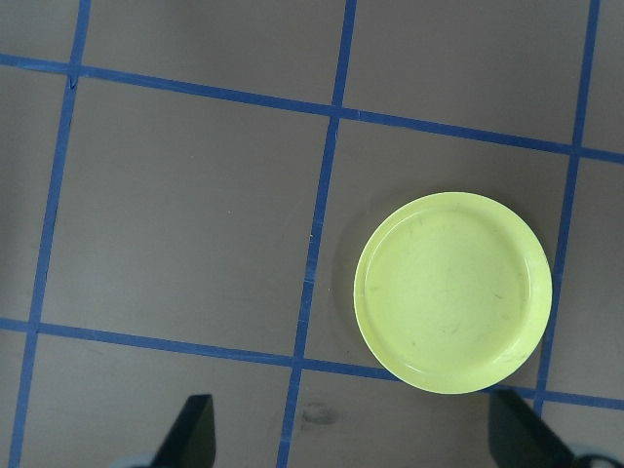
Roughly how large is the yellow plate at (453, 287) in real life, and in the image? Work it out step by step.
Actual size ≈ 18.5 cm
Edge pixels: (452, 192), (452, 393)
Size in pixels = 393 − 192 = 201 px
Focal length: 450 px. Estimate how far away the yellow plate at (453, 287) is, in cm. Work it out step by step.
Distance = focal length × actual size ÷ size in pixels = 450 × 18.5 ÷ 201 = 41.4 cm
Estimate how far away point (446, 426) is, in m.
0.430
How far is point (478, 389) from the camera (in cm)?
41.5
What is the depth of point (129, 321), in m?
0.413
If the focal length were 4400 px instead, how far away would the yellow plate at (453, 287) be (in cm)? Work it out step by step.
Distance = focal length × actual size ÷ size in pixels = 4400 × 18.5 ÷ 201 = 405.0 cm
